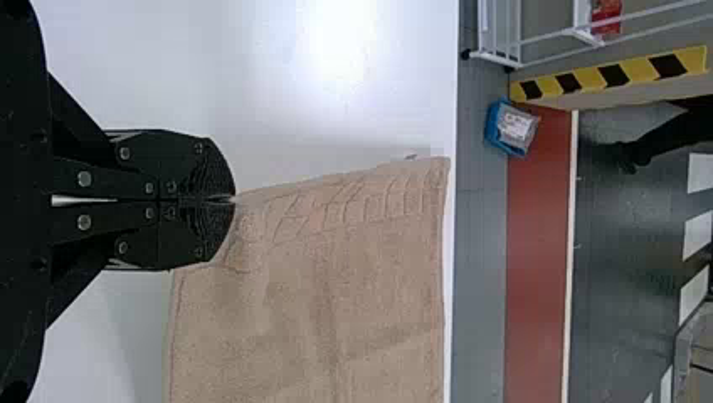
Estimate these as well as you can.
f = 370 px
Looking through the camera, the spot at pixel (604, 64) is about 1.625 meters away.
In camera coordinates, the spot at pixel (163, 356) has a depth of 0.271 meters.
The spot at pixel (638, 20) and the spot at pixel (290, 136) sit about 1.830 meters from each other.
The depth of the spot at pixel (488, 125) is 1.862 meters.
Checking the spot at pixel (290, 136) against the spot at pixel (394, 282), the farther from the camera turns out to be the spot at pixel (394, 282).
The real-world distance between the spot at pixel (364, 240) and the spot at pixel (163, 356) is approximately 0.200 meters.
